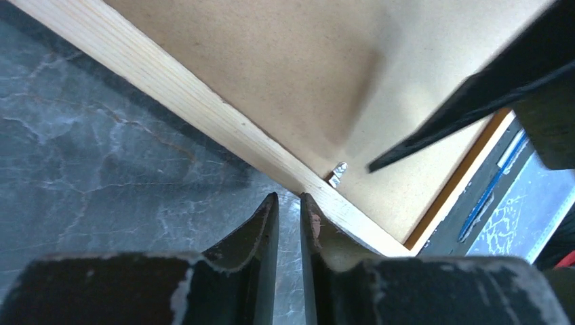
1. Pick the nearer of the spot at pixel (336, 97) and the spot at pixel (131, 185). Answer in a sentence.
Between the spot at pixel (336, 97) and the spot at pixel (131, 185), the one more in the foreground is the spot at pixel (131, 185).
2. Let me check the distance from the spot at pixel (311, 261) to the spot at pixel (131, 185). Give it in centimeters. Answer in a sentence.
The straight-line distance between the spot at pixel (311, 261) and the spot at pixel (131, 185) is 8.6 cm.
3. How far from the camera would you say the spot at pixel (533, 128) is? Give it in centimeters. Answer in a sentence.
The z-distance from the camera to the spot at pixel (533, 128) is 14.3 cm.
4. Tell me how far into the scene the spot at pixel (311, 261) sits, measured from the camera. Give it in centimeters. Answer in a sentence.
The scene depth at the spot at pixel (311, 261) is 7.4 cm.
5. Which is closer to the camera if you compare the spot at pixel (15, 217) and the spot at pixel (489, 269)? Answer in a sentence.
Between the spot at pixel (489, 269) and the spot at pixel (15, 217), the nearer to the camera turns out to be the spot at pixel (489, 269).
